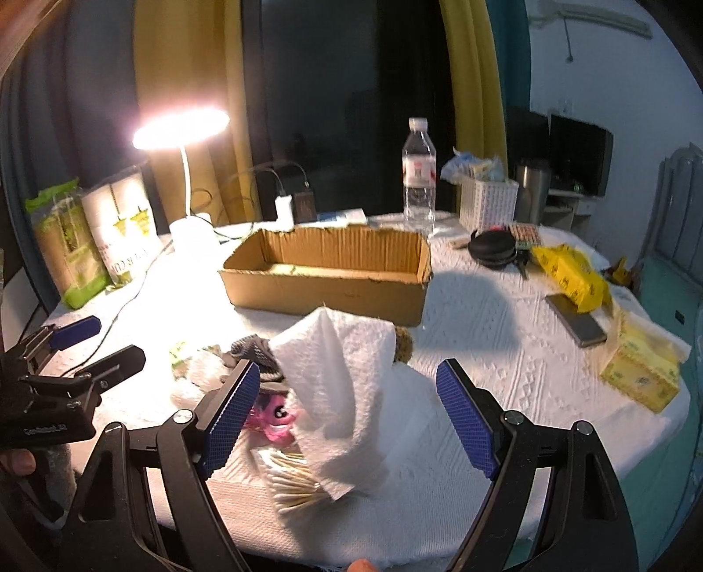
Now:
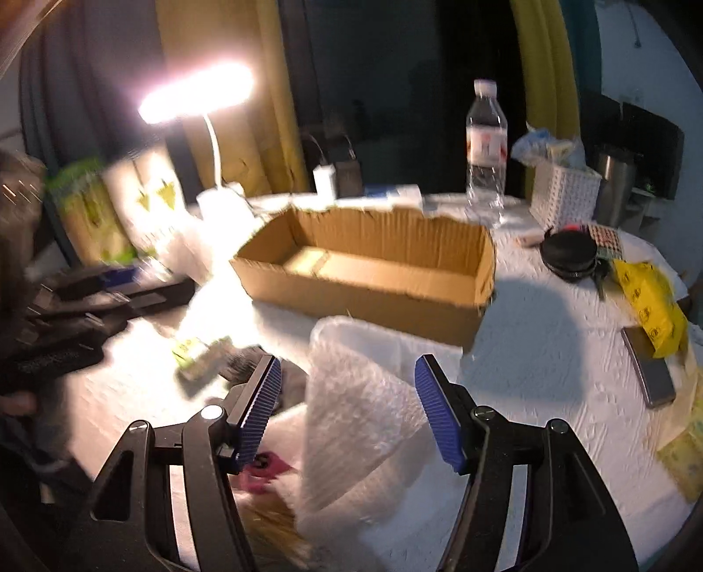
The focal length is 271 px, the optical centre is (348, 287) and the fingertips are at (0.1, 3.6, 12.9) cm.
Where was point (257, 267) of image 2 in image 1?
[246, 273]
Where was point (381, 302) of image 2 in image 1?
[347, 297]
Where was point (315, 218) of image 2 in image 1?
[282, 237]
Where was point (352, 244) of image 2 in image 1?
[314, 257]
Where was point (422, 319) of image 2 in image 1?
[380, 306]
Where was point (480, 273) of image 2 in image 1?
[420, 268]
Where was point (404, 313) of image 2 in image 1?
[366, 303]
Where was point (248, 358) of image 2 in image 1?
[248, 342]
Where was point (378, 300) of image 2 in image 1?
[344, 295]
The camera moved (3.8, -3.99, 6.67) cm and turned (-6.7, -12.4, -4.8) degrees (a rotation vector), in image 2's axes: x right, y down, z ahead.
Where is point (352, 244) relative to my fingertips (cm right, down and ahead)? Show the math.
Same point in image 1: (314, 257)
Lens distortion: small
Corrected for the turn = (314, 257) rotated by (6.7, 12.4, 4.8) degrees = (377, 224)
Parallax in x = 377 - 352 = 25 px
Pixels from centre = 377 - 348 = 29 px
Depth = (focal length · move right - pixels from centre · move ahead) / parallax = (271 · 3.8 - 29 · 6.67) / 25 = (1029.8 - 193.43) / 25 = 836.37 / 25 = 33.5 cm
Right of the camera = (x - centre x) · depth / focal length = (352 - 348) · 33.5 / 271 = 0.5 cm
Down from the camera = (y - centre y) · depth / focal length = (244 - 287) · 33.5 / 271 = -5.3 cm
From the fingertips = (right, down, depth) - fingertips = (0.5, -5.3, 33.5) - (0.1, 3.6, 12.9) = (0.4, -8.9, 20.6) cm
Between the fingers? no
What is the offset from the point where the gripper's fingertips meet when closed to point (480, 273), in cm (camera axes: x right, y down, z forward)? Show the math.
Same point in image 1: (420, 268)
Lens distortion: small
Corrected for the turn = (420, 268) rotated by (6.7, 12.4, 4.8) degrees = (492, 242)
Parallax in y = 242 - 273 = -31 px
Pixels from centre = 242 - 287 = -45 px
Depth = (focal length · move down - pixels from centre · move ahead) / parallax = (271 · (-3.99) - (-45) · 6.67) / (-31) = (-1081.29 - (-300.15)) / (-31) = -781.14 / (-31) = 25.2 cm
Right of the camera ≈ 13.5 cm
Down from the camera ≈ -1.4 cm
From the fingertips = (right, down, depth) - fingertips = (13.5, -1.4, 25.2) - (0.1, 3.6, 12.9) = (13.4, -5.0, 12.3) cm
Between the fingers? no
